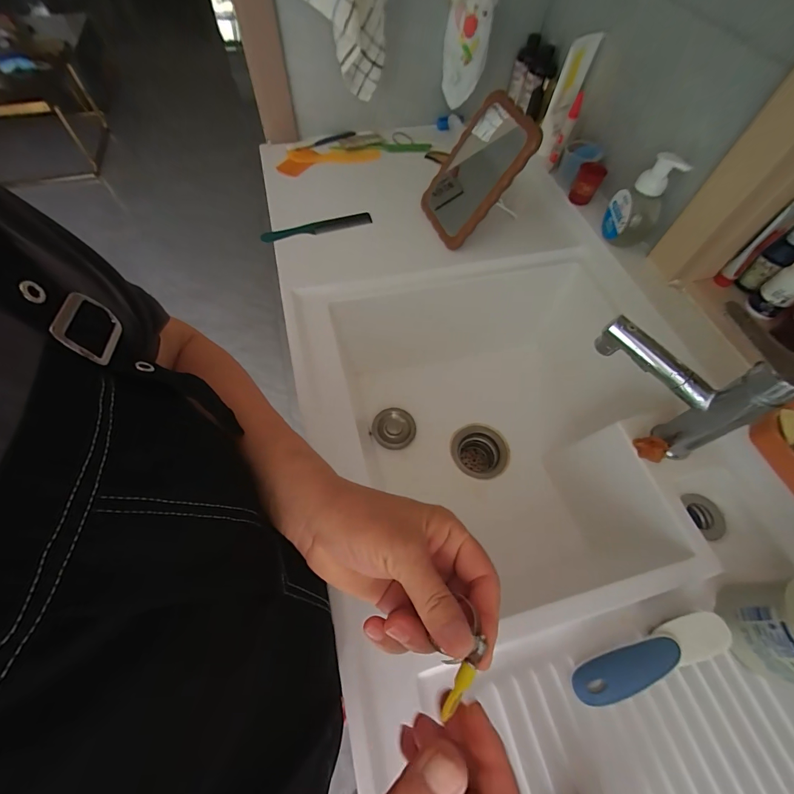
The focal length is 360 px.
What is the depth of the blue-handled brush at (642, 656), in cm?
37.5
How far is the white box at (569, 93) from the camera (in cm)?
69.8
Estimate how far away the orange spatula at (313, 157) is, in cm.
78.2
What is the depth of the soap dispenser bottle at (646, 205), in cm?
59.9
